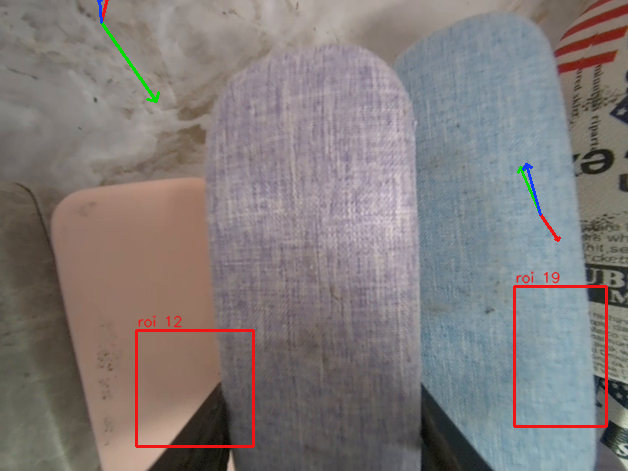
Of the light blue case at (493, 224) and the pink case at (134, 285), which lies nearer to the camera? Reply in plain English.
The light blue case, it seems.
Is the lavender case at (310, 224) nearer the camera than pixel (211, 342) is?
Yes
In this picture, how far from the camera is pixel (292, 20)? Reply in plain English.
That's 0.131 meters.
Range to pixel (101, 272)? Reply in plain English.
Around 0.101 meters.
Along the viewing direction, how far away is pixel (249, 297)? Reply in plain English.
0.068 meters from the camera.
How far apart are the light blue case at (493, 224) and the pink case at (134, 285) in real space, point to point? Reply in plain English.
It comes to 0.128 meters.
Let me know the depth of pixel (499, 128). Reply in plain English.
That's 0.078 meters.
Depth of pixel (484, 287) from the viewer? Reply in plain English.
About 0.080 meters from the camera.
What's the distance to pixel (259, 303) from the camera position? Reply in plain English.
Maybe 0.067 meters.
